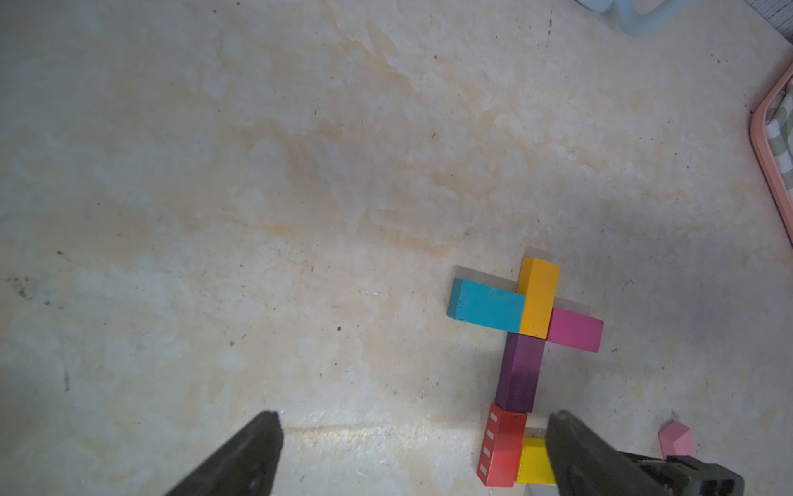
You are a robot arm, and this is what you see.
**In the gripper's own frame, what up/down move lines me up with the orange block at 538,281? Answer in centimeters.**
down by 3.1

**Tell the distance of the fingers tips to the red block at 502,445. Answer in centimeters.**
17.4

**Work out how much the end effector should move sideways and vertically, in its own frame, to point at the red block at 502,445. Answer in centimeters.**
right by 7.8, then down by 13.7

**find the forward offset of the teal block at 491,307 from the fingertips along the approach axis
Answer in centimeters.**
11.5

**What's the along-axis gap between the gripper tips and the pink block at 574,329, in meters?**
0.127

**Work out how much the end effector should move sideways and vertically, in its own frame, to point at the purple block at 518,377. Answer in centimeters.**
right by 9.3, then down by 9.5

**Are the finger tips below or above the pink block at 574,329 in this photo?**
below

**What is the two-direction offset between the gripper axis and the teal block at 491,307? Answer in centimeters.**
right by 6.8, then down by 4.1

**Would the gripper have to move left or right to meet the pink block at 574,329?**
right

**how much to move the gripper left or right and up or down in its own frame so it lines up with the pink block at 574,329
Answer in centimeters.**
right by 14.8, then down by 7.2

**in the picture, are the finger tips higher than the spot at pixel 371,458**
yes

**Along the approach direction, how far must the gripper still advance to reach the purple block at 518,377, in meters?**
0.099

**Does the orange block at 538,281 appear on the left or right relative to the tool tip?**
right

